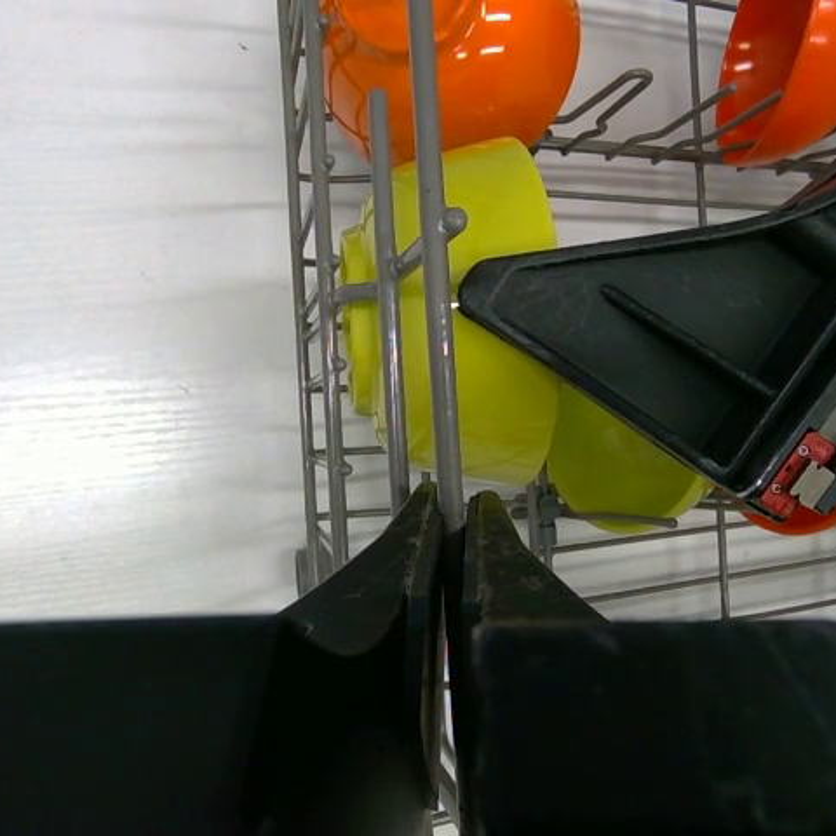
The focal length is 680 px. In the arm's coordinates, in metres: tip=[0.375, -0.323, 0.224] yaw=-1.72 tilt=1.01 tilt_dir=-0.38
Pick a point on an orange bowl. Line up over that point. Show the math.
Orange bowl: pixel (824, 53)
Where the gripper would land: (337, 492)
Gap right in the image ≈ 0.178 m
Gap up in the image ≈ 0.181 m
Image right, in the arm's axes = (cos(yaw), sin(yaw)) = (cos(-1.72), sin(-1.72)) = (-0.149, -0.989)
Image up, in the arm's axes = (-sin(yaw), cos(yaw)) = (0.989, -0.149)
Move = gap right × image right + gap up × image up = 0.178 × (-0.149, -0.989) + 0.181 × (0.989, -0.149) = (0.152, -0.203) m
New position = tip + move = (0.375, -0.323) + (0.152, -0.203) = (0.527, -0.526) m
Distance to move = √(0.152² + (-0.203)²) = 0.254 m
Lined up to begin with (within 0.02 m)? 0.254 ≥ 0.02, so no
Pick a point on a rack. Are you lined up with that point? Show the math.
Rack: pixel (831, 575)
Where the gripper would land: (337, 492)
Gap right in the image ≈ 0.310 m
Gap up in the image ≈ -0.057 m
Image right, in the arm's axes = (cos(yaw), sin(yaw)) = (cos(-1.72), sin(-1.72)) = (-0.149, -0.989)
Image up, in the arm's axes = (-sin(yaw), cos(yaw)) = (0.989, -0.149)
Move = gap right × image right + gap up × image up = 0.310 × (-0.149, -0.989) + (-0.057) × (0.989, -0.149) = (-0.103, -0.298) m
New position = tip + move = (0.375, -0.323) + (-0.103, -0.298) = (0.272, -0.621) m
Distance to move = √((-0.103)² + (-0.298)²) = 0.315 m
Lined up (within 0.02 m)? 0.315 ≥ 0.02, so no
